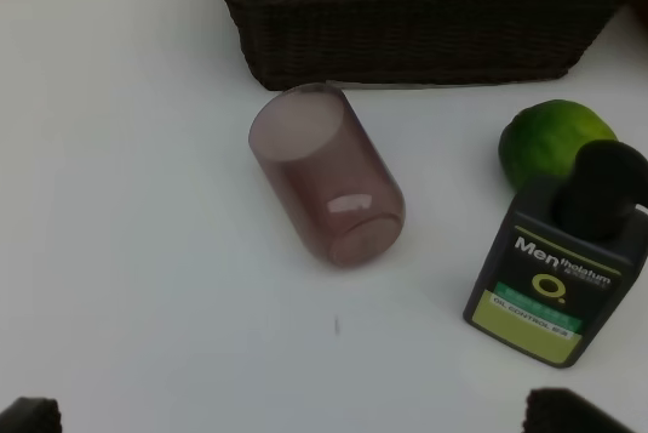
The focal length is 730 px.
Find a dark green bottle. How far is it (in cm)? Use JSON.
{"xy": [571, 248], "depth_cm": 33.0}
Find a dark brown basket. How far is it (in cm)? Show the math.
Pixel: (452, 13)
Opposite edges: (231, 15), (612, 15)
Span in the image = 612 - 231 = 381 px
Physical span ~ 24.5 cm
Depth = focal length * physical span / span in the image = 730 * 24.5 / 381 = 46.9 cm
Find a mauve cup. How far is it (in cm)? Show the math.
Pixel: (333, 184)
Opposite edges: (280, 94), (375, 256)
Span in the image = sqrt((375 - 280)**2 + (256 - 94)**2) = 188 px
Physical span ~ 11.2 cm
Depth = focal length * physical span / span in the image = 730 * 11.2 / 188 = 43.5 cm
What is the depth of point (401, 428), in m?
0.39
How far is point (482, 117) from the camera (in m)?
0.52
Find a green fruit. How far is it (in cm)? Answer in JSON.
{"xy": [544, 138], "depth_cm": 44.2}
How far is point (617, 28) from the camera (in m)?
0.58
